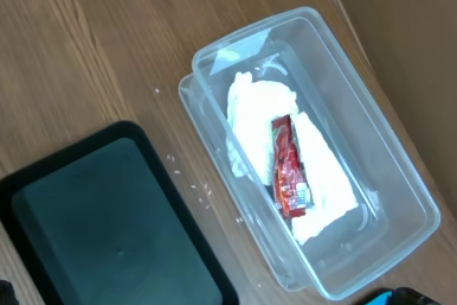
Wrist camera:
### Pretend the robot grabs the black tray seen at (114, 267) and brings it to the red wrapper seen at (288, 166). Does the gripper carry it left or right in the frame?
Right.

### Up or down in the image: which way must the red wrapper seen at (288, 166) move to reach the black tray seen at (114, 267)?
Down.

